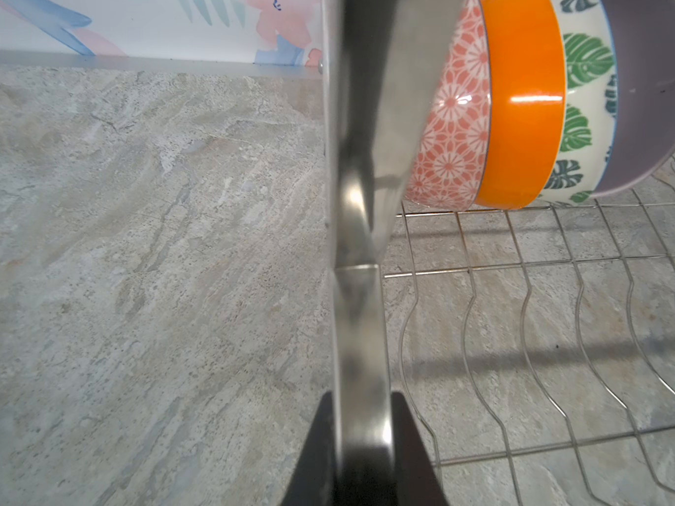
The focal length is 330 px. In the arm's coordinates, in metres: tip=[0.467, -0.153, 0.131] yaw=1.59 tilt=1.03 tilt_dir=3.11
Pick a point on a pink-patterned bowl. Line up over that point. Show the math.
Pink-patterned bowl: at (452, 155)
Where the gripper would land: (368, 411)
Error right in the picture ~ 0.037 m
Error up in the picture ~ 0.092 m
Picture right, in the arm's axes = (cos(yaw), sin(yaw)) = (cos(1.59), sin(1.59)) = (-0.019, 1.000)
Picture up, in the arm's axes = (-sin(yaw), cos(yaw)) = (-1.000, -0.019)
Move = error right * picture right + error up * picture up = 0.037 * (-0.019, 1.000) + 0.092 * (-1.000, -0.019) = (-0.093, 0.035) m
New position = tip + move = (0.467, -0.153) + (-0.093, 0.035) = (0.374, -0.118) m
Distance to move = sqrt((-0.093)**2 + 0.035**2) = 0.099 m
Already lined up (within 0.02 m)? 0.099 >= 0.02, so no
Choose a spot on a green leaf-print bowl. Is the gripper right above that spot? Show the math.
Green leaf-print bowl: at (580, 161)
Where the gripper would land: (368, 411)
Error right in the picture ~ 0.094 m
Error up in the picture ~ 0.091 m
Picture right, in the arm's axes = (cos(yaw), sin(yaw)) = (cos(1.59), sin(1.59)) = (-0.019, 1.000)
Picture up, in the arm's axes = (-sin(yaw), cos(yaw)) = (-1.000, -0.019)
Move = error right * picture right + error up * picture up = 0.094 * (-0.019, 1.000) + 0.091 * (-1.000, -0.019) = (-0.093, 0.092) m
New position = tip + move = (0.467, -0.153) + (-0.093, 0.092) = (0.374, -0.061) m
Distance to move = sqrt((-0.093)**2 + 0.092**2) = 0.131 m
Lined up (within 0.02 m)? 0.131 >= 0.02, so no
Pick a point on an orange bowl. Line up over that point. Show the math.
Orange bowl: at (524, 36)
Where the gripper would land: (368, 411)
Error right in the picture ~ 0.061 m
Error up in the picture ~ 0.124 m
Picture right, in the arm's axes = (cos(yaw), sin(yaw)) = (cos(1.59), sin(1.59)) = (-0.019, 1.000)
Picture up, in the arm's axes = (-sin(yaw), cos(yaw)) = (-1.000, -0.019)
Move = error right * picture right + error up * picture up = 0.061 * (-0.019, 1.000) + 0.124 * (-1.000, -0.019) = (-0.125, 0.059) m
New position = tip + move = (0.467, -0.153) + (-0.125, 0.059) = (0.342, -0.094) m
Distance to move = sqrt((-0.125)**2 + 0.059**2) = 0.138 m
Already lined up (within 0.02 m)? 0.138 >= 0.02, so no
